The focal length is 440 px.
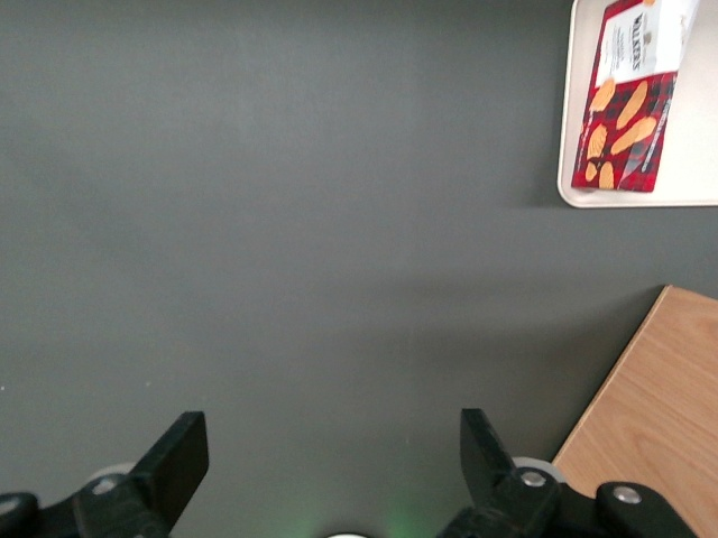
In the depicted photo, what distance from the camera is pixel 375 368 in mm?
625

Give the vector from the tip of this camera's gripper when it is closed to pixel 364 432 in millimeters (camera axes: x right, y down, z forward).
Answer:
(14, 183, 486)

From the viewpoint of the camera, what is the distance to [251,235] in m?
0.580

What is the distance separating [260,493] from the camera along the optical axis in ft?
2.220

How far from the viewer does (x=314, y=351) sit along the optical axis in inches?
24.38

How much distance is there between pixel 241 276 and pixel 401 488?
0.407 metres

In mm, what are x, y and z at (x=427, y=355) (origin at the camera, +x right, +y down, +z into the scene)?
(93, 115, 620)

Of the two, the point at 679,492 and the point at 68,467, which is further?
the point at 68,467

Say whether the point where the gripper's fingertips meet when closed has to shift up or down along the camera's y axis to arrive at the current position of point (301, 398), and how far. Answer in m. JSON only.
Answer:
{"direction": "down", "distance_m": 0.129}

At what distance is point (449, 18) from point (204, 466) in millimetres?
549

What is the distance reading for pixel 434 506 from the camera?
68.1 centimetres

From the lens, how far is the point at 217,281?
0.596m

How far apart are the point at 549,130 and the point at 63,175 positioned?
62.7 cm

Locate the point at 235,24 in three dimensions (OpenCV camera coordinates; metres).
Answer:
(-0.153, -0.301, 0.519)

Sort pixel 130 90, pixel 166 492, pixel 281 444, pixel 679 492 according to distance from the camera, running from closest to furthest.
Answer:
pixel 166 492 → pixel 679 492 → pixel 130 90 → pixel 281 444

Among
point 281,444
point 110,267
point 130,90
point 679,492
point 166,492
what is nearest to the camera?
point 166,492

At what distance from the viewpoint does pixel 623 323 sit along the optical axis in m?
0.607

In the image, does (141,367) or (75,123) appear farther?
(141,367)

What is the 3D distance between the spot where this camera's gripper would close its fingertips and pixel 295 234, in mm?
436

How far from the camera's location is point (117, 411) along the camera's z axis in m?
0.644

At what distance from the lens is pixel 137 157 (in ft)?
1.824

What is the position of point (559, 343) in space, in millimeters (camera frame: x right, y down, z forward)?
(279, 97, 614)

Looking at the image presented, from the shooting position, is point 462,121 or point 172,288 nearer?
point 462,121

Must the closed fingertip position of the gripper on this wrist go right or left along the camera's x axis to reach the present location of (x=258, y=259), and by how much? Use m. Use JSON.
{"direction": "left", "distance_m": 0.128}

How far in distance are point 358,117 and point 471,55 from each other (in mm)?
155

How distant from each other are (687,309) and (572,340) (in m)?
0.139

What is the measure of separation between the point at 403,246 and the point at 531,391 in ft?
0.945
